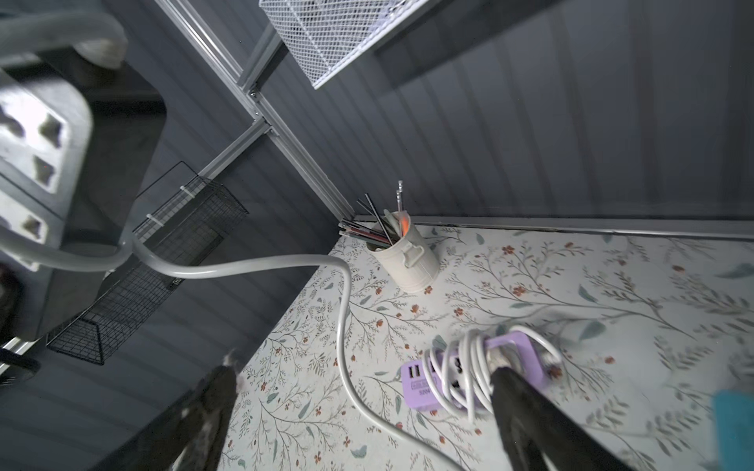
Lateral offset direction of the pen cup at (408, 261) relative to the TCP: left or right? Right, judging by the image.
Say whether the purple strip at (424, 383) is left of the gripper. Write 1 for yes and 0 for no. 0
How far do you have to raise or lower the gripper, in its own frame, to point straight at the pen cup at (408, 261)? It's 15.2 cm down.
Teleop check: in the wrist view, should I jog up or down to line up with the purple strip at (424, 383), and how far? 21.0 cm down in the wrist view.
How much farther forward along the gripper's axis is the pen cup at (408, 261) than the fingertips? 31.3 cm forward.
